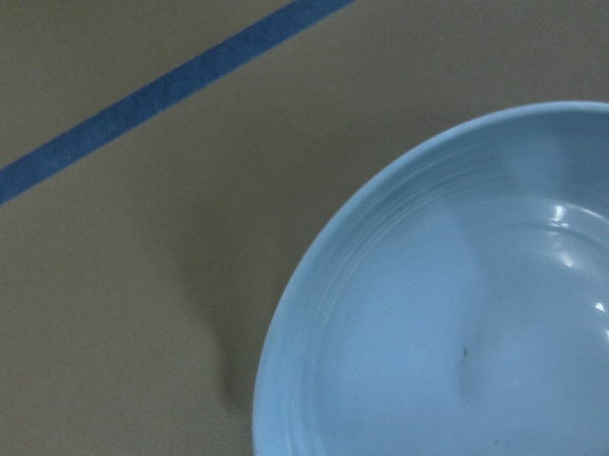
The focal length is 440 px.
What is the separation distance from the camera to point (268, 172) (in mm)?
154

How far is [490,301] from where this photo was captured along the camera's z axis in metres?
0.159

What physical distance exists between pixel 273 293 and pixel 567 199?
0.108m

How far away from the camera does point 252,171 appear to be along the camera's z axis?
0.503 feet

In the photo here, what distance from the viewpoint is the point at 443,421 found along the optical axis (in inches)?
6.36

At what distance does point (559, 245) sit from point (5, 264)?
0.193 meters

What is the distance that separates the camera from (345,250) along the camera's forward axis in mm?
143

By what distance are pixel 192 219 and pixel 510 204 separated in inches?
4.36

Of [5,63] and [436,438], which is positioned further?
[436,438]

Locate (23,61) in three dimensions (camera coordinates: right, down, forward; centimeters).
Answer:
(-9.1, -5.5, 14.2)

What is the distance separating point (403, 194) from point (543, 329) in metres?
0.076

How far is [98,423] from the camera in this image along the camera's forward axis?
0.159m

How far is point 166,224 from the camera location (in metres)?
0.152

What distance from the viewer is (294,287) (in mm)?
134

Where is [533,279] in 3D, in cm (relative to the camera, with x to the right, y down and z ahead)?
(8.2, 1.8, 16.0)

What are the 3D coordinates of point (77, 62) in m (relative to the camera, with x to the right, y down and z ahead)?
(-0.074, -0.055, 0.143)

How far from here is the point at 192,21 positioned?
0.145 metres

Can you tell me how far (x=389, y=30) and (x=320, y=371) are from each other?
0.119 metres

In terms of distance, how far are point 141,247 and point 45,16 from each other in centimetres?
8.0
